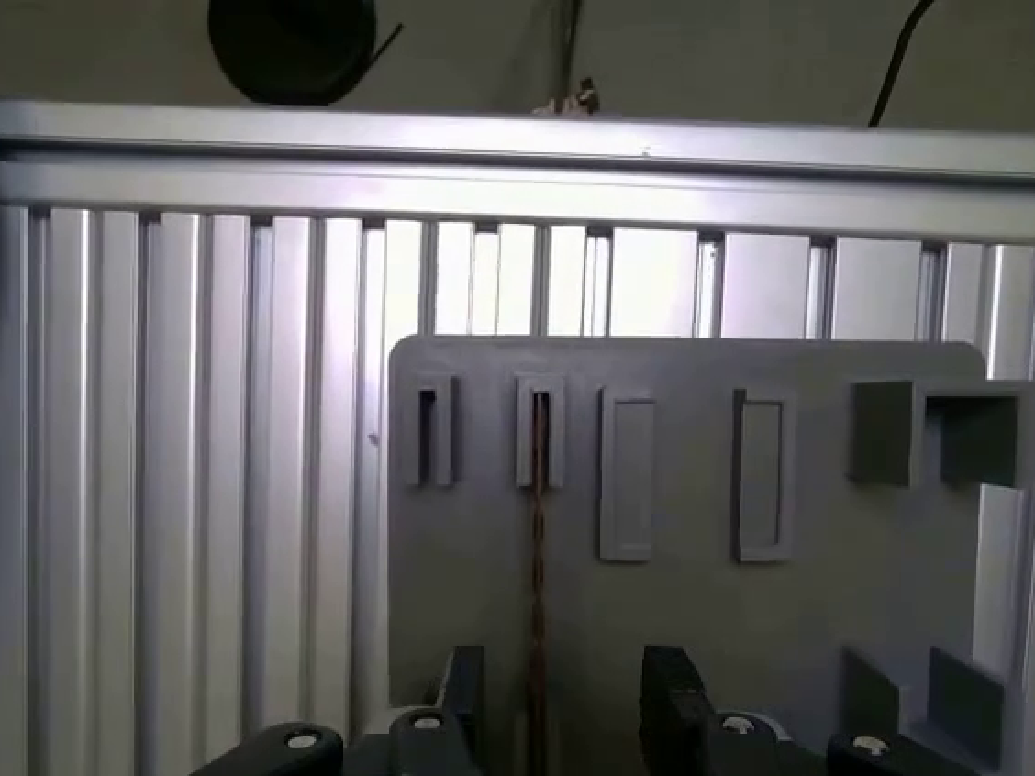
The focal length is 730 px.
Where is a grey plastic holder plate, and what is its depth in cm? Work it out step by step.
Position in the image: (711, 527)
Endpoints: (389, 598), (972, 602)
Size in pixels = √((972 − 389)² + (602 − 598)²) = 583 px
True size ≈ 20.6 cm
Depth = focal length × true size ÷ size in pixels = 730 × 20.6 ÷ 583 = 25.8 cm
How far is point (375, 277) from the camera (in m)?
0.257
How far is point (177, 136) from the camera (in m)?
0.252
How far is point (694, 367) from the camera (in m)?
0.248
